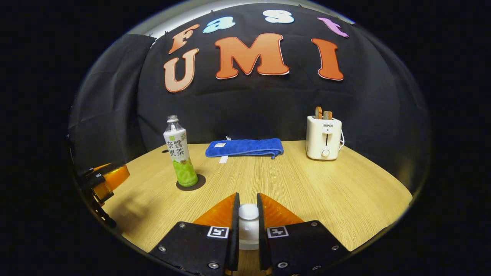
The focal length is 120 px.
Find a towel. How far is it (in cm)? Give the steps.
Position in the image: (245, 148)
Edge pixels: (205, 151), (282, 144)
Span in the image = sqrt((282 - 205)^2 + (151 - 144)^2) = 77 px
Real span ≈ 36.7 cm
Distance from the camera = focal length * real span / span in the image = 120 * 36.7 / 77 = 57.2 cm
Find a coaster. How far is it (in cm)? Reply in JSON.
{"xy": [201, 181], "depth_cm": 32.2}
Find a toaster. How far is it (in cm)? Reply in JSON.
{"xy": [323, 137], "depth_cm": 38.3}
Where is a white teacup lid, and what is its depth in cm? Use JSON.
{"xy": [248, 211], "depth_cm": 11.0}
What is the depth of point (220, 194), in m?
0.271
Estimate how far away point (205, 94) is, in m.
0.625
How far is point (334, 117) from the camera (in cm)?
56.9
